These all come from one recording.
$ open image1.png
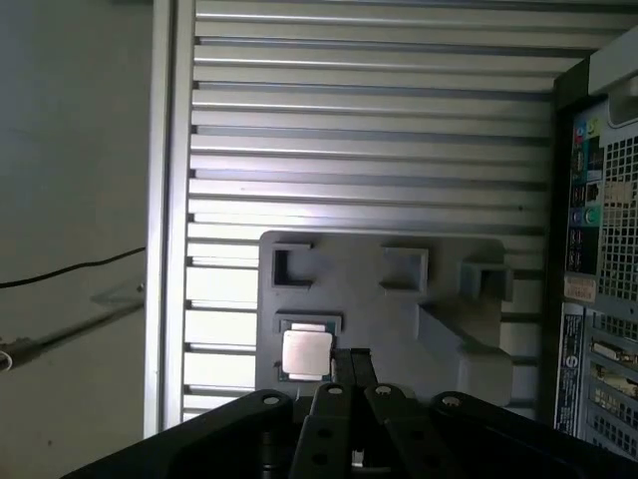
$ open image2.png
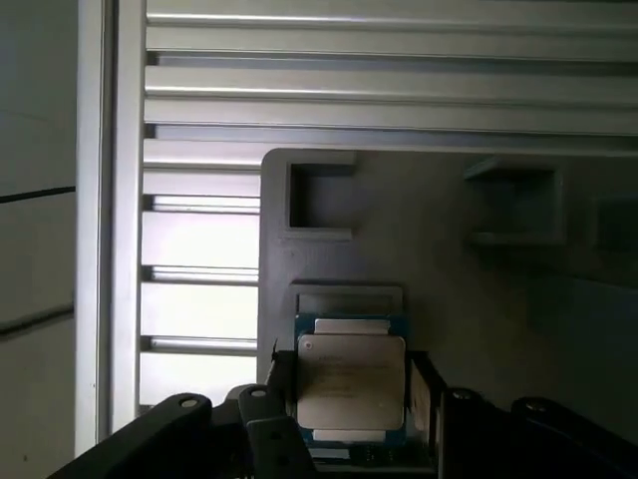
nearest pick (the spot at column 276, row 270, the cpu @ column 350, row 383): the cpu @ column 350, row 383
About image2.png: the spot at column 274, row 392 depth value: 4.7 inches
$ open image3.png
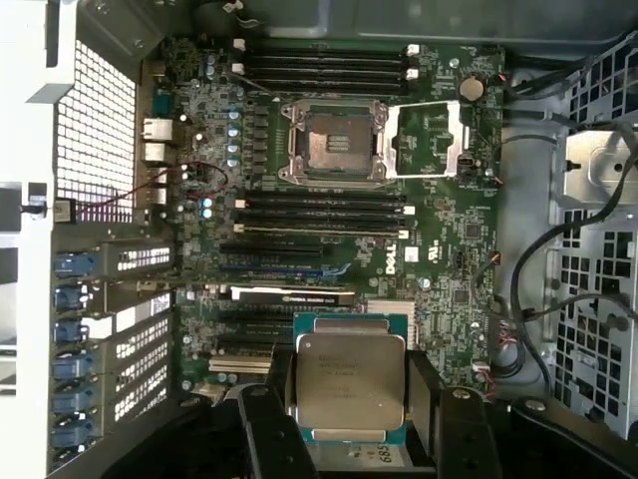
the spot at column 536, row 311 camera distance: 14.4 inches
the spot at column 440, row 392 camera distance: 4.7 inches
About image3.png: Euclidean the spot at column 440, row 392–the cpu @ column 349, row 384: 1.8 inches
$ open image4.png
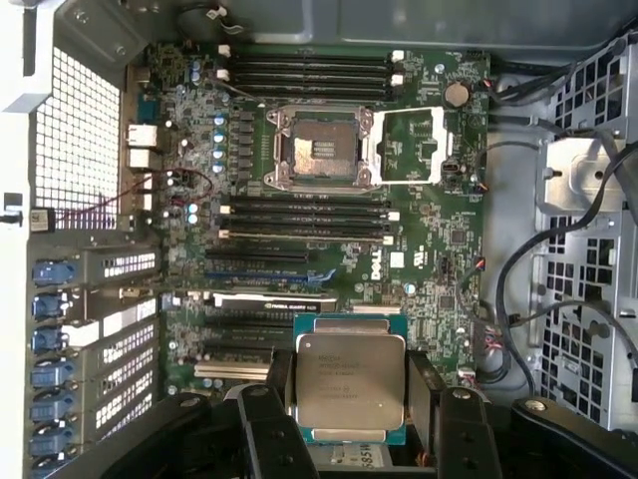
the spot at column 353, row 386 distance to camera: 6.1 inches
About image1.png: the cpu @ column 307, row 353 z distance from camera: 13.3 inches
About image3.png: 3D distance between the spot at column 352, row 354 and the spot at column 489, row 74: 12.0 inches
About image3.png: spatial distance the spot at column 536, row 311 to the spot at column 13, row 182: 20.2 inches
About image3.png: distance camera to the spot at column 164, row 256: 13.1 inches
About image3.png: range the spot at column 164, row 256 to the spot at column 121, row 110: 4.7 inches
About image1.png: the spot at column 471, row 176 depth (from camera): 13.8 inches
